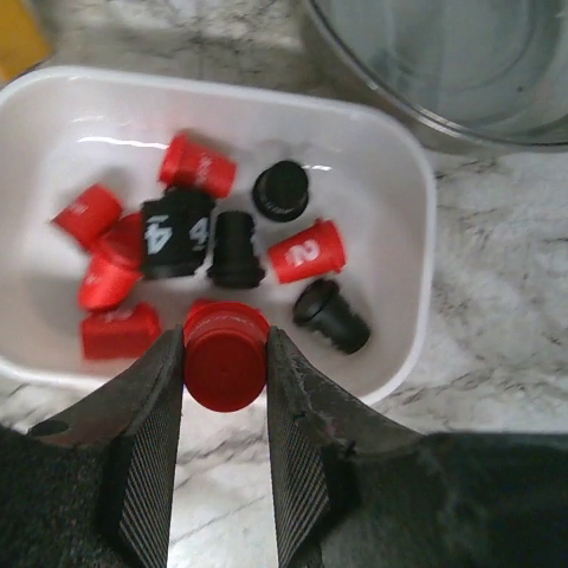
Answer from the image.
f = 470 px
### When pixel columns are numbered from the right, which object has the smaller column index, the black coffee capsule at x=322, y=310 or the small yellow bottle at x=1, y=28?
the black coffee capsule

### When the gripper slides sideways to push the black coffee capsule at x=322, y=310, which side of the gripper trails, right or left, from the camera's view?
left

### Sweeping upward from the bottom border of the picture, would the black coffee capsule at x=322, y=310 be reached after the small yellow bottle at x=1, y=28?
no

